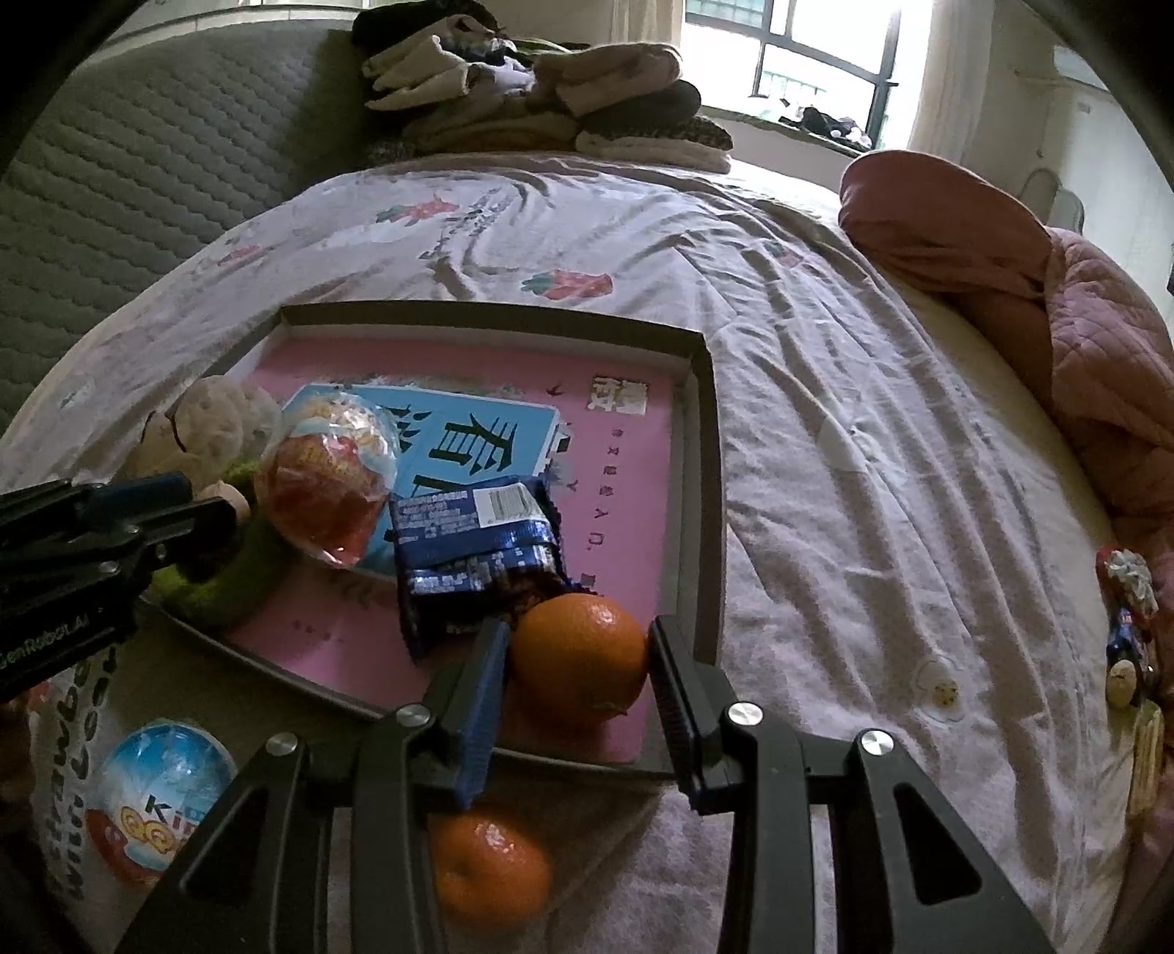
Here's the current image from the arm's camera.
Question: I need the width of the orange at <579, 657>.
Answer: Approx. 3.3 cm

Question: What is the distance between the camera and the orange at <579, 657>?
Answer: Approx. 9.9 cm

